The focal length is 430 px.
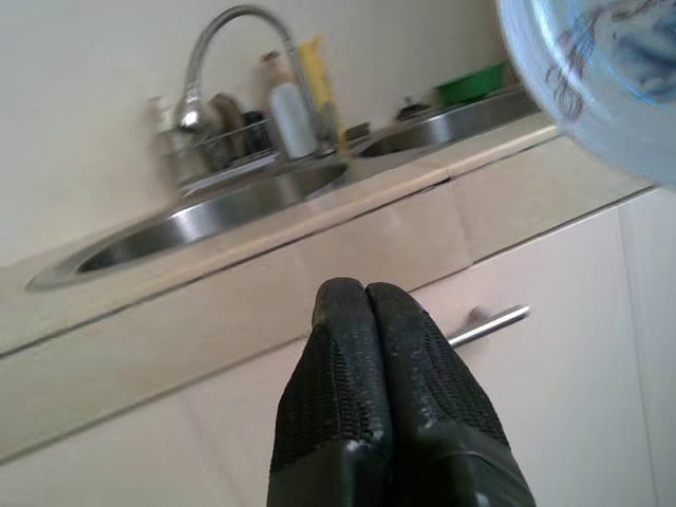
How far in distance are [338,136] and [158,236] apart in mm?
365

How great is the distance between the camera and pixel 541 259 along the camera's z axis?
35.1 cm

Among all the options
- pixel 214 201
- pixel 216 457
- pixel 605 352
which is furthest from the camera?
pixel 214 201

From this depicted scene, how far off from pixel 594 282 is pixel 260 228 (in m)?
0.290

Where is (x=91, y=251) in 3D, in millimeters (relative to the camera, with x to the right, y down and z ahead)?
(-349, 1, 600)

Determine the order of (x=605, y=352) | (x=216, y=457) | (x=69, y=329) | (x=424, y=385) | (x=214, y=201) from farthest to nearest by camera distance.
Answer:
(x=214, y=201)
(x=605, y=352)
(x=216, y=457)
(x=69, y=329)
(x=424, y=385)

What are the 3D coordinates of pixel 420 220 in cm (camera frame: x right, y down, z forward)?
(5.9, -2.3, 31.3)

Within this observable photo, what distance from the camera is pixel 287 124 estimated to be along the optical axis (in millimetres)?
774

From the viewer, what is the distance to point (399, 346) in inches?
2.64

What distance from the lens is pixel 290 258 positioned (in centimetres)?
29.6

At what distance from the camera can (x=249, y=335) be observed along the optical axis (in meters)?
0.305

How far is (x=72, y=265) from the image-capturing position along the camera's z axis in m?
0.539

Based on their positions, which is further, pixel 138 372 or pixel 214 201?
pixel 214 201

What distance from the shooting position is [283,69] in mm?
772

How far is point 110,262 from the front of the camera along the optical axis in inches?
23.64

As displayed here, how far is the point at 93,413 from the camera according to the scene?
0.291 m

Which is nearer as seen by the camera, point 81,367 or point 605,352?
point 81,367

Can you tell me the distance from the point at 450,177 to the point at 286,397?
276mm

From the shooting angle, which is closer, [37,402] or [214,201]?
[37,402]

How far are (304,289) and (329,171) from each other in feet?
1.327

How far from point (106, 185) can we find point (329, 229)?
653 mm

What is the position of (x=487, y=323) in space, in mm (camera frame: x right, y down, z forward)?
(112, 55, 326)

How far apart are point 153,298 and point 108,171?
0.608 m
